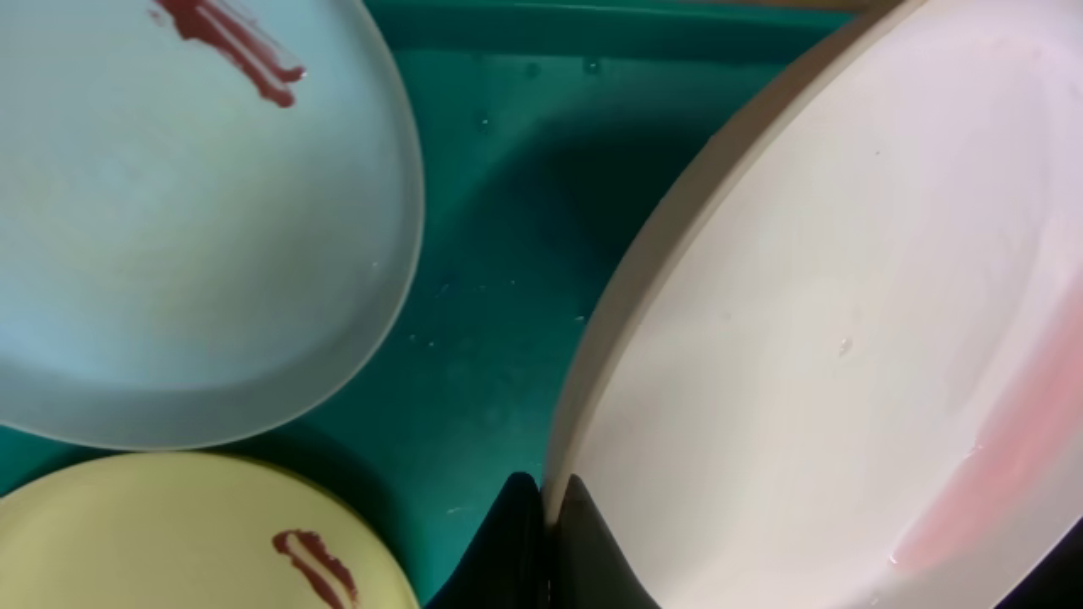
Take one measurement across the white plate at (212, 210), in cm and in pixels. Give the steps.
Real size ≈ 13.6 cm
Edges: (211, 46), (211, 442)
Apparent size = 442 - 46 = 396 px
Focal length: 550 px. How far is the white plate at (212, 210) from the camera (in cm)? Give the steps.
Depth = focal length × real size / apparent size = 550 × 13.6 / 396 = 18.9 cm
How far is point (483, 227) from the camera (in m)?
0.206
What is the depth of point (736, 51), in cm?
19.9
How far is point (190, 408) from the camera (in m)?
0.204
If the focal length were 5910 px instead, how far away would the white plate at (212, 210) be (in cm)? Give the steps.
Depth = focal length × real size / apparent size = 5910 × 13.6 / 396 = 203.0 cm
